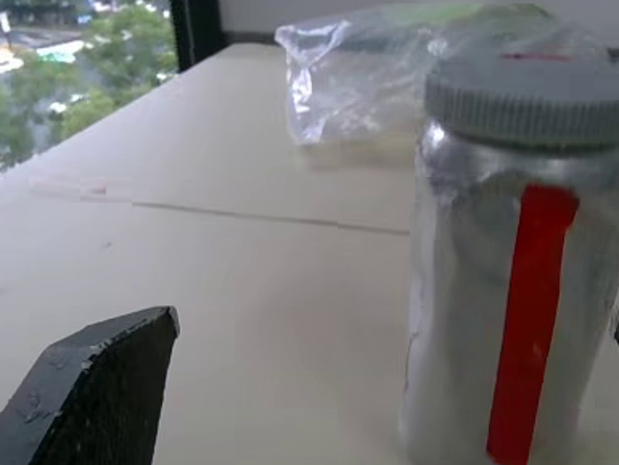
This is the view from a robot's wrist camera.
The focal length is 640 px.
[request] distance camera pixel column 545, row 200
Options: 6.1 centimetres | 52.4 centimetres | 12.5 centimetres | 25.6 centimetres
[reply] 12.5 centimetres
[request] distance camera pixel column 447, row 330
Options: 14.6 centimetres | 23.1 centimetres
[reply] 14.6 centimetres
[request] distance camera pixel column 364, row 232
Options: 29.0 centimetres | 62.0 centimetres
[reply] 29.0 centimetres
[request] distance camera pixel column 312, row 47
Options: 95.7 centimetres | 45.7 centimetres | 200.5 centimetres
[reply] 45.7 centimetres
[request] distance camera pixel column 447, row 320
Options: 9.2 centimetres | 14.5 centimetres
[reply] 14.5 centimetres
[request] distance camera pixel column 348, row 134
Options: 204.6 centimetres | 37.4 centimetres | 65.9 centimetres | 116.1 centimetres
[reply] 37.4 centimetres
